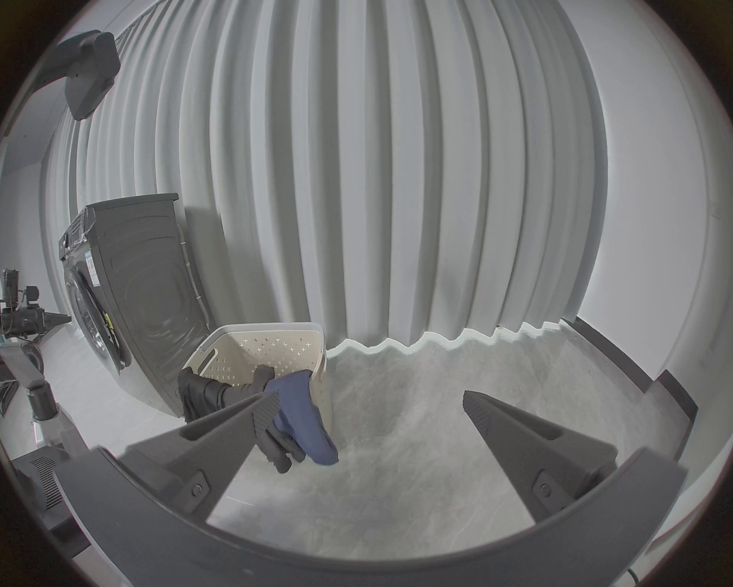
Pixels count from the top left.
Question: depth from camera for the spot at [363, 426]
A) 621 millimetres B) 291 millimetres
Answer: A

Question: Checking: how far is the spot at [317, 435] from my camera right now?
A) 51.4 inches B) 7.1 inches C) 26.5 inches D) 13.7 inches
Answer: D

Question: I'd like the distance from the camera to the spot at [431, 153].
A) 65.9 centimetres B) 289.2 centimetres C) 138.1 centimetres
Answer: A

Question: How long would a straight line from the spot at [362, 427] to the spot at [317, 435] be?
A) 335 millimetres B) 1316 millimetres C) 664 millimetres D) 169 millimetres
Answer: A

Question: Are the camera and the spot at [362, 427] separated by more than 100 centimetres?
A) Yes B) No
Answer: B

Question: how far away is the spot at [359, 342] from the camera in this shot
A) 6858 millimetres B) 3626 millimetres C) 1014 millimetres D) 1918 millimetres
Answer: C

